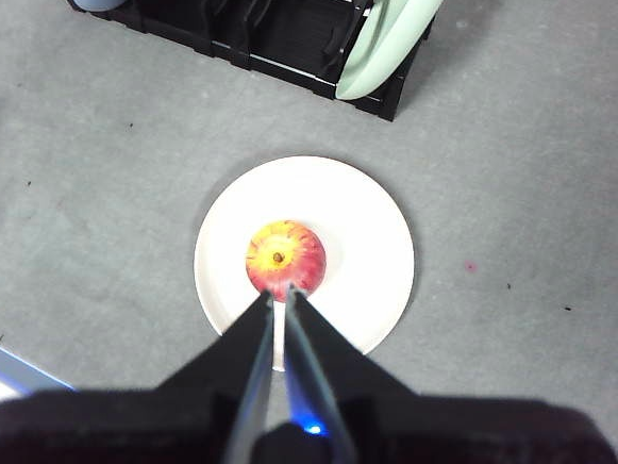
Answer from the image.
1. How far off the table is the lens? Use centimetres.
45.7 cm.
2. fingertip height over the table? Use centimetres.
32.2 cm.
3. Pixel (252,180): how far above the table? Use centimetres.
2.1 cm.
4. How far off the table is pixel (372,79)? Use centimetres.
11.3 cm.
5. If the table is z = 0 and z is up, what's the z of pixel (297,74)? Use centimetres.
2.1 cm.
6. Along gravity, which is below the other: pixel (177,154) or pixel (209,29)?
Pixel (177,154).
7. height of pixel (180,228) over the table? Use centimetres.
0.0 cm.
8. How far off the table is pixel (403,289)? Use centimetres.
1.8 cm.
